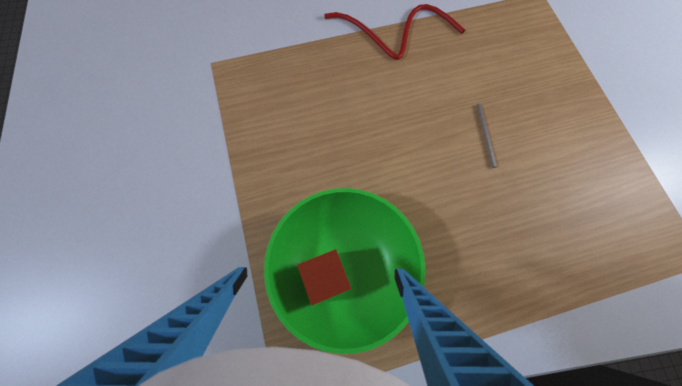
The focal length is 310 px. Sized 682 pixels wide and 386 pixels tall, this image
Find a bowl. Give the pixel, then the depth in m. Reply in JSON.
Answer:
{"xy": [364, 259], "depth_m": 0.237}

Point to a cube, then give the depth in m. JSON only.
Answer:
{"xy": [324, 277], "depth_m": 0.202}

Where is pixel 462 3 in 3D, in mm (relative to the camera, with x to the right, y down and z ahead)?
(128, -198, 321)

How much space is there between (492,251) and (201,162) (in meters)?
0.252

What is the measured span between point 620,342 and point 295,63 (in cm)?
35.1

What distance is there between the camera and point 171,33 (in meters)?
0.302

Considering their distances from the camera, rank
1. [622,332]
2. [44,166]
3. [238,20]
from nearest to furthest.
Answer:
1. [622,332]
2. [44,166]
3. [238,20]

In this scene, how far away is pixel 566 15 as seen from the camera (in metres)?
0.318

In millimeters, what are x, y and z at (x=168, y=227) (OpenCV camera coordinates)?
(-138, 27, 245)

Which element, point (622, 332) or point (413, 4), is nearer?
point (622, 332)

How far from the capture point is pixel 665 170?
0.269m

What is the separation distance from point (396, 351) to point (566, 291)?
141 mm

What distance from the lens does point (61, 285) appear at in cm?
23.1

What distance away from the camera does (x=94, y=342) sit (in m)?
0.220

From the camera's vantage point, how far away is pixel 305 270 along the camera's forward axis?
20.3cm

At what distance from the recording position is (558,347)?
0.738ft

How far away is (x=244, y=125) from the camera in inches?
10.75

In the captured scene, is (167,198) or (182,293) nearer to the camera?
(182,293)

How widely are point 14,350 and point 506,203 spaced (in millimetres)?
387
